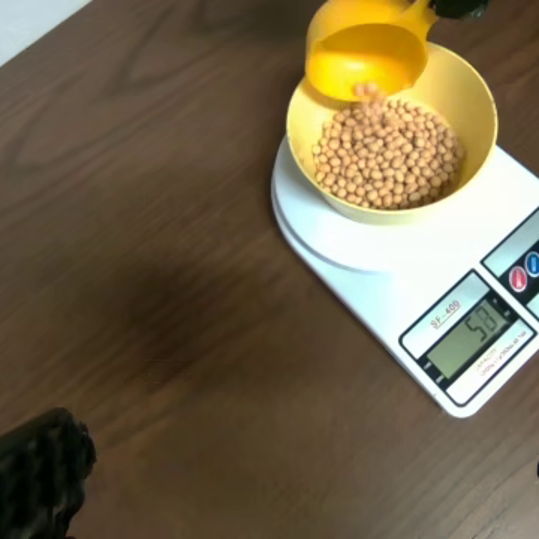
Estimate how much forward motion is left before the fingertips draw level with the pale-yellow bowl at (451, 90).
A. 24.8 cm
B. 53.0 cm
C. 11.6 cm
A
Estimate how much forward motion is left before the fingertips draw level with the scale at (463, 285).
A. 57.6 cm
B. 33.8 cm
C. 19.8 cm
C
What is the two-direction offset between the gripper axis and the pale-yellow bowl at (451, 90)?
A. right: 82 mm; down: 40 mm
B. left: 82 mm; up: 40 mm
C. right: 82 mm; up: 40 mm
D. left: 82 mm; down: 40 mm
C
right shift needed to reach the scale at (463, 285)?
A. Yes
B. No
A
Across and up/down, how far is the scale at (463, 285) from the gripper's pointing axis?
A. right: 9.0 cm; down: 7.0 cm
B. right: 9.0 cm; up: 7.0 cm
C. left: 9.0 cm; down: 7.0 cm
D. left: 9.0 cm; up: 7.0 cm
A
